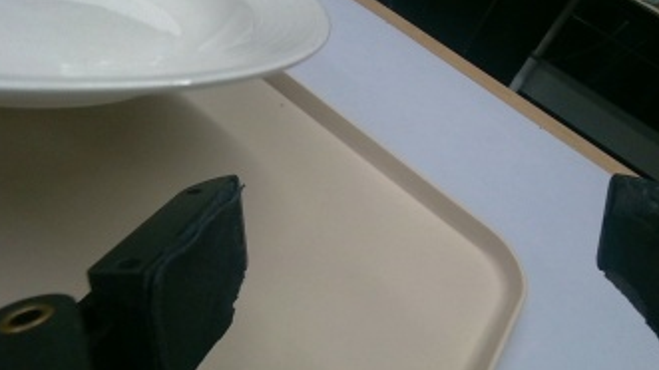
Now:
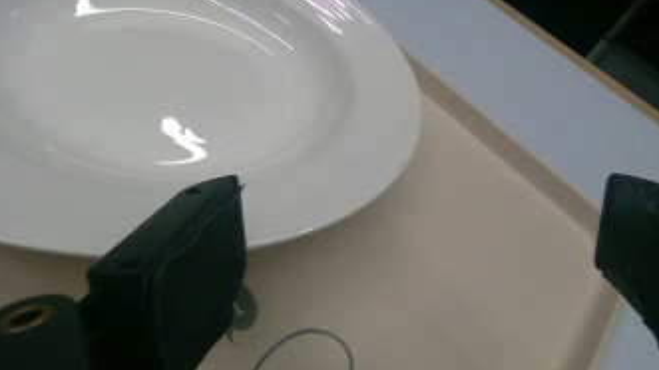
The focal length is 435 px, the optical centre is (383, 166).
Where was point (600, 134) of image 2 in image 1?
[509, 157]
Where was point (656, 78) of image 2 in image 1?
[580, 92]
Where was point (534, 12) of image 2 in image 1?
[466, 35]
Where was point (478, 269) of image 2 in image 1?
[378, 308]
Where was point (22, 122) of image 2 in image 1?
out of view
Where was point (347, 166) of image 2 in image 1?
hidden
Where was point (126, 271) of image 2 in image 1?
on the gripper
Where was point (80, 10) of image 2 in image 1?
out of view
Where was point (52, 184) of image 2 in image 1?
out of view
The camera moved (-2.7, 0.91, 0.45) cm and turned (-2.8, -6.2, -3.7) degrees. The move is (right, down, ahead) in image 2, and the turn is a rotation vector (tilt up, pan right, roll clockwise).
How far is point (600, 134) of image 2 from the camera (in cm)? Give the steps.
Match in image 1: (509, 157)
Lens distortion: small
Without the rotation = (509, 157) rotated by (2.8, 6.2, 3.7) degrees = (563, 145)
Disparity in x = 563 - 600 = -37 px
Pixels from centre = 563 - 383 = 180 px
Depth = (focal length · move right - pixels from centre · move ahead) / disparity = (435 · (-2.7) - 180 · 0.45) / (-37) = (-1174.5 - 81) / (-37) = -1255.5 / (-37) = 33.9 cm
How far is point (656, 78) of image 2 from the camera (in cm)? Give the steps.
Match in image 1: (580, 92)
Lens distortion: small
Without the rotation = (580, 92) rotated by (2.8, 6.2, 3.7) degrees = (648, 80)
Disparity in x = 648 - 656 = -8 px, too small to triangulate
Depth ≈ 157.0 cm
